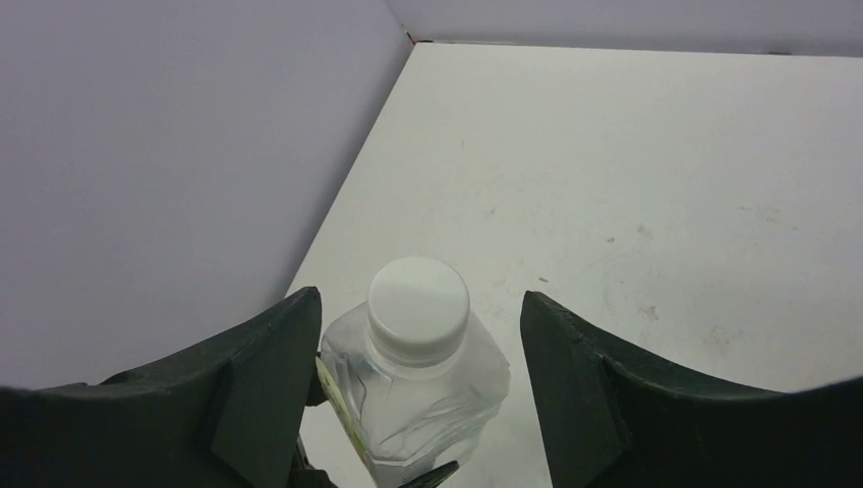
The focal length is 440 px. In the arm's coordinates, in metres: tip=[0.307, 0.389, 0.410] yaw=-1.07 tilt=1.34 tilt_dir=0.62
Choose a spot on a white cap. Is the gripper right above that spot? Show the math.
White cap: at (417, 292)
Where the gripper would land: (441, 310)
Error right in the picture ≈ -0.009 m
Error up in the picture ≈ 0.008 m
Picture right, in the arm's axes = (cos(yaw), sin(yaw)) = (cos(-1.07), sin(-1.07)) = (0.480, -0.877)
Picture up, in the arm's axes = (-sin(yaw), cos(yaw)) = (0.877, 0.480)
Move = error right × picture right + error up × picture up = -0.009 × (0.480, -0.877) + 0.008 × (0.877, 0.480) = (0.003, 0.012) m
Target = tip + move = (0.307, 0.389) + (0.003, 0.012) = (0.310, 0.401) m
Distance to move = √(0.003² + 0.012²) = 0.012 m
Lined up (within 0.02 m)? 0.012 < 0.02, so yes
